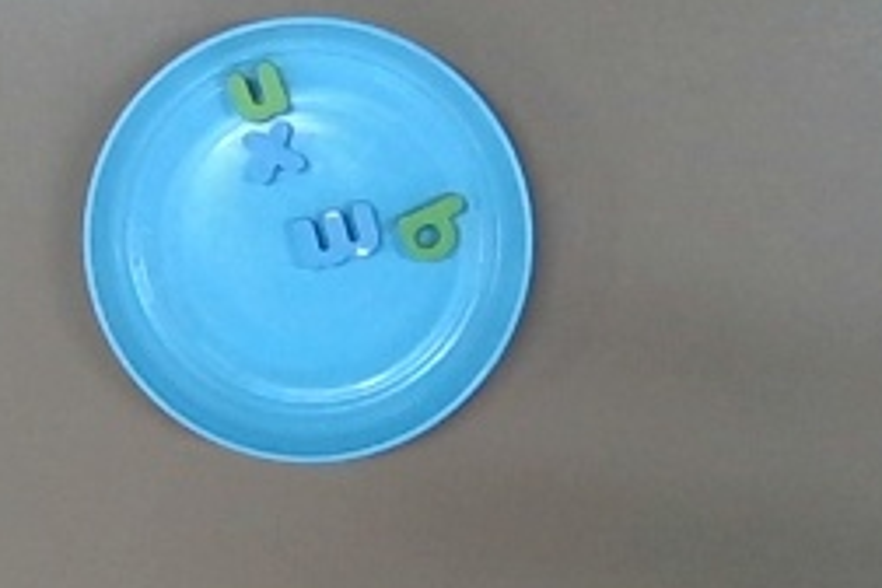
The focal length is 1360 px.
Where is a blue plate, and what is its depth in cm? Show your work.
Pixel: (306, 211)
Edges: (85, 239), (530, 239)
Apparent size = 530 - 85 = 445 px
Physical size: about 19.9 cm
Depth = focal length * physical size / apparent size = 1360 * 19.9 / 445 = 60.8 cm
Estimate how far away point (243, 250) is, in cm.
62.4
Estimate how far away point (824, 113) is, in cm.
61.6
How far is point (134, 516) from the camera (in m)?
0.650
